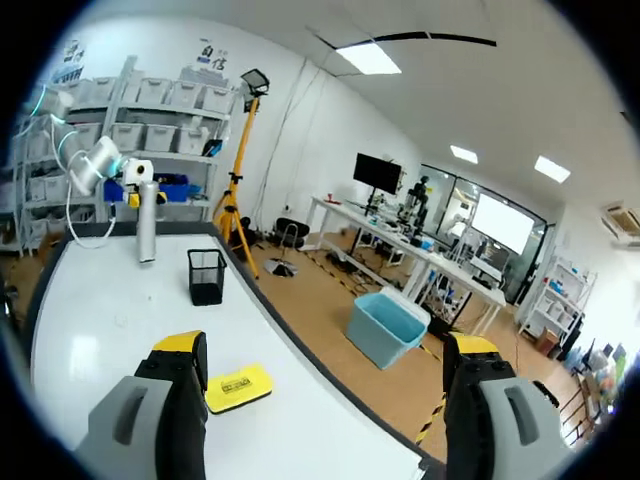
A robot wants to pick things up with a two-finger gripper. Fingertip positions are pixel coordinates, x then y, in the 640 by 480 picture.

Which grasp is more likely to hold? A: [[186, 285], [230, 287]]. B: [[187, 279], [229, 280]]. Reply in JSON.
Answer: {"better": "B", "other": "misses"}

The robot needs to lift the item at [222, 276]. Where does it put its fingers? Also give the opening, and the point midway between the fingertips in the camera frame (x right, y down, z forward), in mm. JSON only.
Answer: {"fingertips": [[186, 275], [226, 273]], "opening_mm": 90, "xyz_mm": [-248, 62, 389]}

